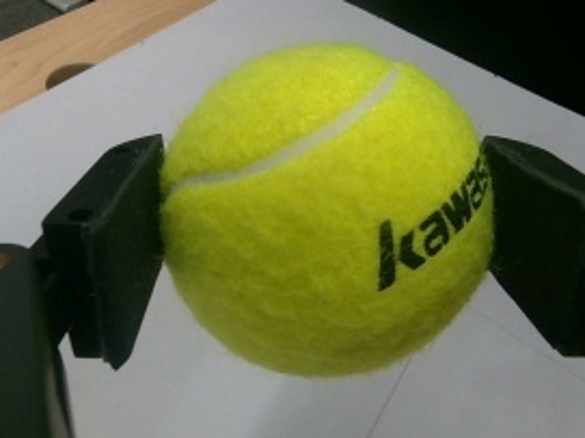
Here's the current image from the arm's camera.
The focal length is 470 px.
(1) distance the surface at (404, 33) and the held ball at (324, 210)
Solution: ~445 millimetres.
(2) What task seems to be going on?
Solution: Gripping a tennis ball
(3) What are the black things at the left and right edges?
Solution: Gripper jaws
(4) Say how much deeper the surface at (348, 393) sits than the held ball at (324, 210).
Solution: ~173 millimetres.
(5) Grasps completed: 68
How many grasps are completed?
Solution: 68 grasps have been completed.
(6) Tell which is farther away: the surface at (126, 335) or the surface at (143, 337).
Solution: The surface at (143, 337).
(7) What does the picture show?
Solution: A black gripper holds a yellow tennis ball with black lettering and a white seam above a white surface.
